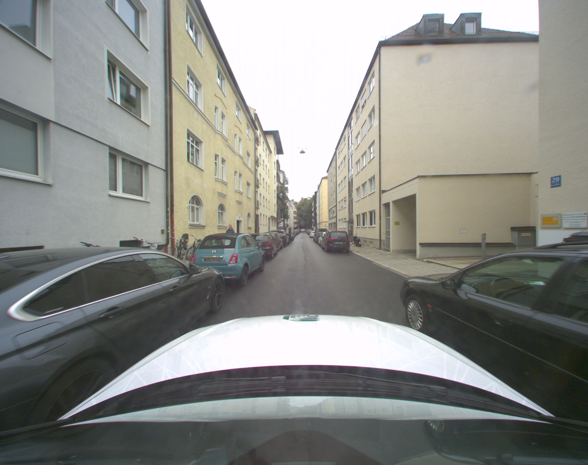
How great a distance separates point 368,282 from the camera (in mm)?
6535

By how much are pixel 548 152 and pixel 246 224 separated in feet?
68.2

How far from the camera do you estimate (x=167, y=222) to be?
29.9 ft

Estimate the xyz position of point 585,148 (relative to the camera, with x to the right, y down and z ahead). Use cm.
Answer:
(595, -168, 456)

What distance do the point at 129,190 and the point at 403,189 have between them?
12.9 m

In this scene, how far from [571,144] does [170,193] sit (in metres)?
12.6

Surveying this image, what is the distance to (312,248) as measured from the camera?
19.6 metres

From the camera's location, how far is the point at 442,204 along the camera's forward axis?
10.8m

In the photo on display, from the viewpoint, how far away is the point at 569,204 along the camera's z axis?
191 inches

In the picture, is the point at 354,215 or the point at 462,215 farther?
the point at 354,215

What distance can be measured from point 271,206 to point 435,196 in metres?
31.7

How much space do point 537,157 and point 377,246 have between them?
12.0m

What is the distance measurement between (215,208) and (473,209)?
47.9 feet

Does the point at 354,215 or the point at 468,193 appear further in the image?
the point at 354,215

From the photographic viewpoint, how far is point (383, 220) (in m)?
15.6

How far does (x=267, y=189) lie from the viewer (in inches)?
1441

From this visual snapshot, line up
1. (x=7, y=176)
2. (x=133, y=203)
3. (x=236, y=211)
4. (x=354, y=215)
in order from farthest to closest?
(x=354, y=215)
(x=236, y=211)
(x=133, y=203)
(x=7, y=176)

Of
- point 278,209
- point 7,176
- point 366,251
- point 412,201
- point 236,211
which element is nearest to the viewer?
point 7,176

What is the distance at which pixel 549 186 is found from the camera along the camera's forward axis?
5.23 m

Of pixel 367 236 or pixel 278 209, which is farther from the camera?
pixel 278 209

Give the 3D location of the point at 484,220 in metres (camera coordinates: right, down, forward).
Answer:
(9.08, -0.50, 10.69)

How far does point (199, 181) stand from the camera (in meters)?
12.4

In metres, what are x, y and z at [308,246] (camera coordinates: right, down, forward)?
(0.96, 1.48, 21.01)
